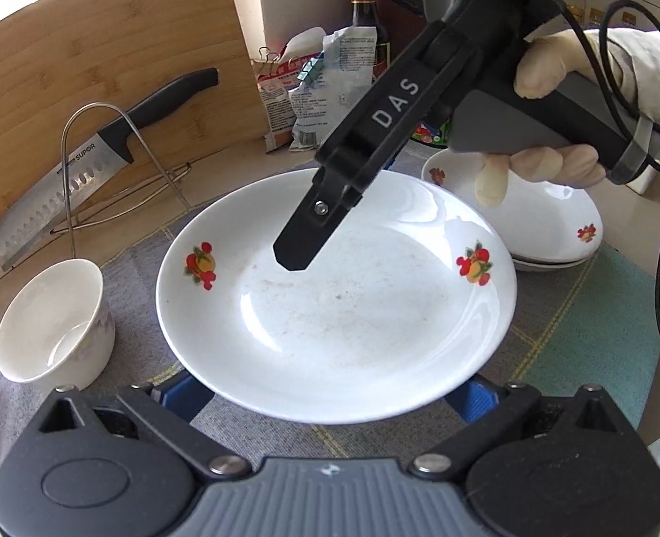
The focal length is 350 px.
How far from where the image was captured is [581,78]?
123 millimetres

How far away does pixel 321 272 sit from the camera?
18.6 cm

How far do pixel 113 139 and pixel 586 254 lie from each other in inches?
16.60

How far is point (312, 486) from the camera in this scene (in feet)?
0.175

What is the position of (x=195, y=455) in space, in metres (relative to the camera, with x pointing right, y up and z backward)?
(-0.028, -0.039, -0.061)

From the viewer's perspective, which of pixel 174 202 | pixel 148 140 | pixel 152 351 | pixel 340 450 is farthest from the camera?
pixel 174 202

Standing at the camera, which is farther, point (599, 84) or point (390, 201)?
point (390, 201)

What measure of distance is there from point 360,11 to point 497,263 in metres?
0.390

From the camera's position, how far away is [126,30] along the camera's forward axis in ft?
0.801

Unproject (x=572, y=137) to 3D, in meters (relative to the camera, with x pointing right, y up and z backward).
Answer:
(0.125, 0.069, -0.139)

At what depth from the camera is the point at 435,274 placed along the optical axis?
17.3cm

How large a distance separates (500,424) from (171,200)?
386 millimetres

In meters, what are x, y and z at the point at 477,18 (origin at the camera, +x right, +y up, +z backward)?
(0.060, 0.103, -0.106)

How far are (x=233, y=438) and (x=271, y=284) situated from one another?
0.094m

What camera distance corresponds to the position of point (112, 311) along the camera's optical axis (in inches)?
9.87

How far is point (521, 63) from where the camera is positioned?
12.1 centimetres

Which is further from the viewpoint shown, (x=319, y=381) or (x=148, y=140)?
(x=148, y=140)

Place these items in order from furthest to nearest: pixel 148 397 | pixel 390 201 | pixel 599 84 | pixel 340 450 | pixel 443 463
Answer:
pixel 390 201, pixel 340 450, pixel 599 84, pixel 148 397, pixel 443 463

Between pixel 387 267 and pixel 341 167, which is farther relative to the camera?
pixel 387 267

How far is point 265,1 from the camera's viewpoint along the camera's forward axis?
0.363m

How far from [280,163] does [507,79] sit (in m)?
0.309

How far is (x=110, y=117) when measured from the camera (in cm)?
26.2

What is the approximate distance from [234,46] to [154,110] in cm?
11.3
